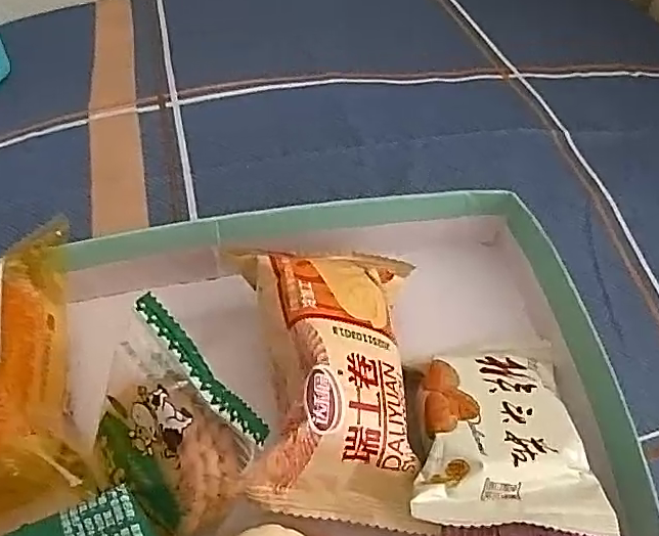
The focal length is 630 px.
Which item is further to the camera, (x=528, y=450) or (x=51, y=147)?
(x=51, y=147)

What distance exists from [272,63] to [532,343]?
218mm

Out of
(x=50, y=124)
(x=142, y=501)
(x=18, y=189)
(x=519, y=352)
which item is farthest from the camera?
(x=50, y=124)

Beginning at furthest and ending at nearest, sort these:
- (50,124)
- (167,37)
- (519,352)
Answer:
(167,37) > (50,124) > (519,352)

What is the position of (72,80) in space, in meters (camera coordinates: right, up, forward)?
(-0.151, 0.122, 0.355)

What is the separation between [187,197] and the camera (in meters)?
0.286

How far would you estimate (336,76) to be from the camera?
351mm

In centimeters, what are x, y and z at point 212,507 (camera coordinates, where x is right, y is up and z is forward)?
(-3.1, -6.6, 16.2)

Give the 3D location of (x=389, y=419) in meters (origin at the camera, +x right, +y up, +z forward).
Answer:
(0.018, -0.044, 0.180)

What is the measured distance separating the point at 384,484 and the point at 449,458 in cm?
2.1

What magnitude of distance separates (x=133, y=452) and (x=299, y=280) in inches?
3.00

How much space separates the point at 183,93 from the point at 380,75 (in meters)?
0.111

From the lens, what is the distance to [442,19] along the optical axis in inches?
16.00

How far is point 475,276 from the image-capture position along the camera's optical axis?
0.261 meters

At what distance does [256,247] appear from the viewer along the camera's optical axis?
250mm

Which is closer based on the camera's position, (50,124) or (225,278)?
(225,278)

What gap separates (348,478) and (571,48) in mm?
352

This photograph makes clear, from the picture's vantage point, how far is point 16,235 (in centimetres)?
27.0

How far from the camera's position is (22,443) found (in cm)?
16.3

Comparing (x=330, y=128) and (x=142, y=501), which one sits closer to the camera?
(x=142, y=501)

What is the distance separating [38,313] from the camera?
7.79 inches

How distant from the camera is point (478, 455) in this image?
0.175m

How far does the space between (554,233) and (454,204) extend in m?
0.060
